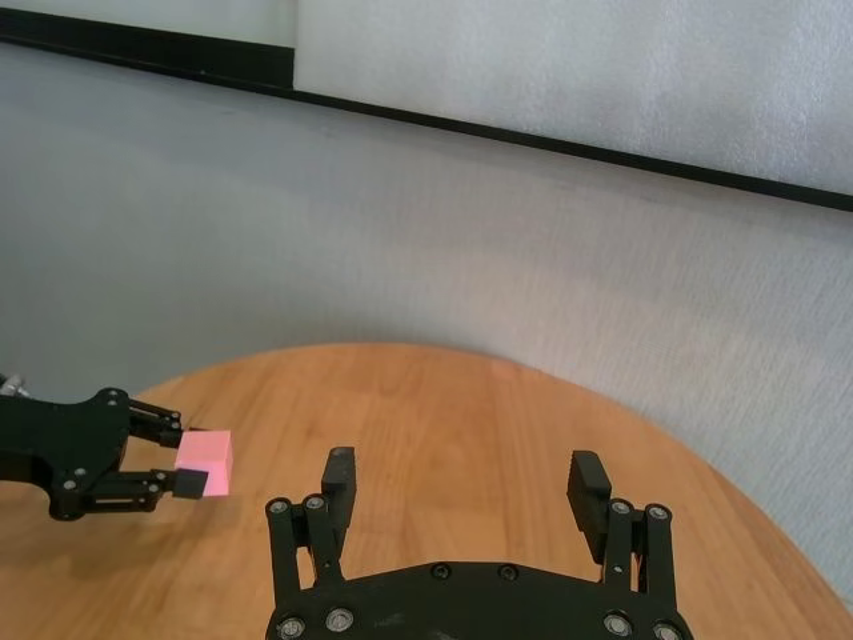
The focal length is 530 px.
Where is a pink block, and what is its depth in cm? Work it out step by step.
Position in the image: (205, 450)
Opposite edges: (175, 463), (232, 463)
Size in the image = 232 - 175 = 57 px
True size ~ 3.4 cm
Depth = focal length * true size / size in the image = 530 * 3.4 / 57 = 31.6 cm
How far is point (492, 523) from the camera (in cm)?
39.0
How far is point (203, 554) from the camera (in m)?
0.338
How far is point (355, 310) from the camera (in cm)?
72.2
